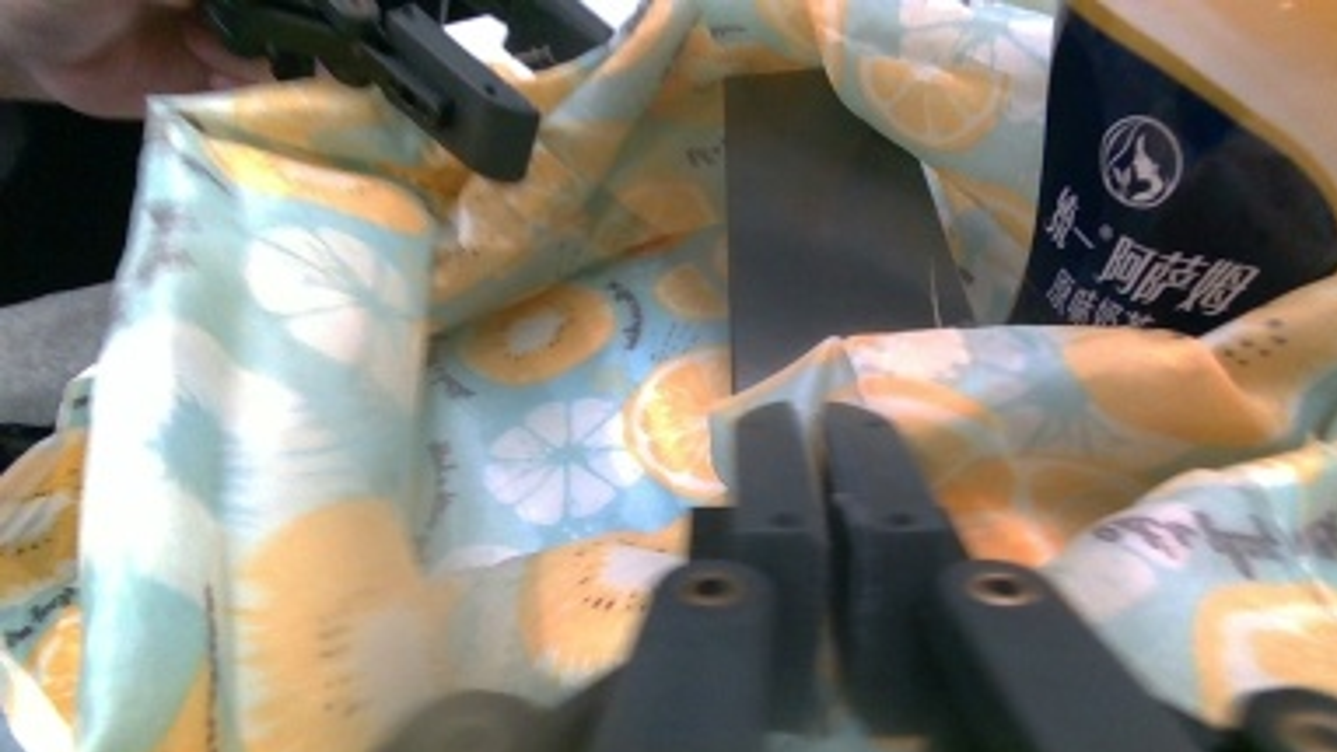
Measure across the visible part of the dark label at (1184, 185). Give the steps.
Real size: about 3.8 cm
Edge pixels: (1043, 164), (1330, 208)
Apparent size = sqrt((1330 - 1043)^2 + (208 - 164)^2) = 290 px
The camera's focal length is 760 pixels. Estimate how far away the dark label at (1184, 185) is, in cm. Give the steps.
Distance from the camera = focal length * real size / apparent size = 760 * 3.8 / 290 = 10.0 cm
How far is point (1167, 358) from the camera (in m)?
0.093
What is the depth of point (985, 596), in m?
0.068
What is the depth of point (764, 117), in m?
0.202
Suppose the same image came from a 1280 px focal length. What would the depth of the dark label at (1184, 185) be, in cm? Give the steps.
Distance from the camera = focal length * real size / apparent size = 1280 * 3.8 / 290 = 16.8 cm
